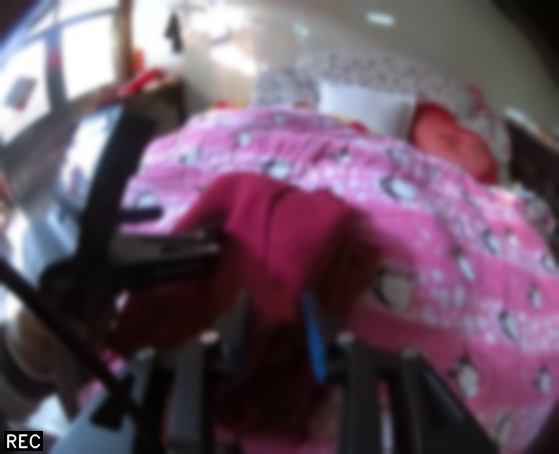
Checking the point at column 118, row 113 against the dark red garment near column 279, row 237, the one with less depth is the point at column 118, row 113.
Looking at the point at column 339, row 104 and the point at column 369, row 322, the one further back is the point at column 339, row 104.
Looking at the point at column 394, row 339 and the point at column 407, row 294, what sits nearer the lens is the point at column 394, row 339.
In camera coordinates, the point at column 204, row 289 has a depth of 6.4 inches.
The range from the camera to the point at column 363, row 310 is 6.8 inches.
